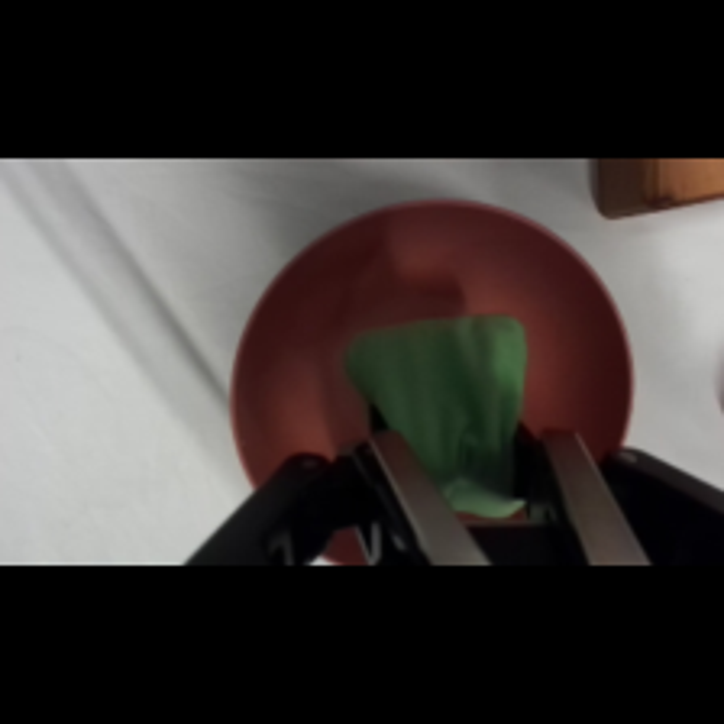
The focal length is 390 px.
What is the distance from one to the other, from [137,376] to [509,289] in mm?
209

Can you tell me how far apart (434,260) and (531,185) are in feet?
0.218

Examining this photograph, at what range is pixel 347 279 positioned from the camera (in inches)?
7.62

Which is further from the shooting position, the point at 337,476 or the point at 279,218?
the point at 279,218

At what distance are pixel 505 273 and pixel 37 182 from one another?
0.241 metres

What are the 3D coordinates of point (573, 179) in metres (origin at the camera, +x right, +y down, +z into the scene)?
(0.108, -0.096, 0.200)

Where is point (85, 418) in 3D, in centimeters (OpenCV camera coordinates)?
(-16.3, 3.0, 23.0)

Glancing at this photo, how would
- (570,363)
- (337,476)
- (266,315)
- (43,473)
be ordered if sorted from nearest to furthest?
(337,476) < (266,315) < (570,363) < (43,473)

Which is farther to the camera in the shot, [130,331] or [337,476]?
[130,331]

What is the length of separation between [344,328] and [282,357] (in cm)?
3.9

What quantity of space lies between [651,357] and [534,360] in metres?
0.075

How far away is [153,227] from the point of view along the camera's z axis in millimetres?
206

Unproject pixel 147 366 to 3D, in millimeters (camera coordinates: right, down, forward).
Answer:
(-123, 0, 223)

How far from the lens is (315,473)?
4.00 inches

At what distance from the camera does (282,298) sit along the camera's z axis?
16.8 centimetres

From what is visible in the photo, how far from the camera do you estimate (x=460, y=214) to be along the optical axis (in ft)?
0.501

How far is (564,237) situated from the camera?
207 mm

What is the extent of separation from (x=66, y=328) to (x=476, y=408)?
8.84 inches

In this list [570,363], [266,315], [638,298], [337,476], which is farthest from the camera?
[638,298]

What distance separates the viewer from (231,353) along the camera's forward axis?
221 mm

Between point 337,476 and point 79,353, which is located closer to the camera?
point 337,476

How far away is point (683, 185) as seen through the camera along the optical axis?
0.167 metres

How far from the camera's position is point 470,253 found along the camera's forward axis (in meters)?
0.182
